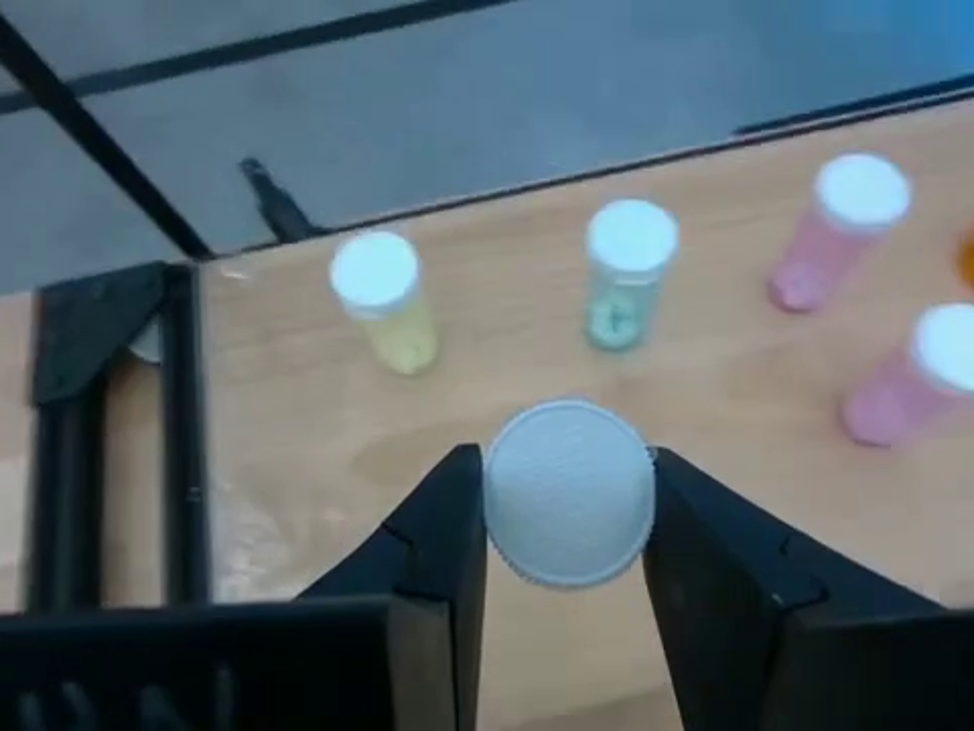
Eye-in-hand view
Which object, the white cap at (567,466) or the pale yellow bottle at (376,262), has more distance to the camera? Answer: The pale yellow bottle
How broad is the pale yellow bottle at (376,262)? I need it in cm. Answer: 2 cm
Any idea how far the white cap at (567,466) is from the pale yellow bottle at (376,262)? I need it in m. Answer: 0.12 m
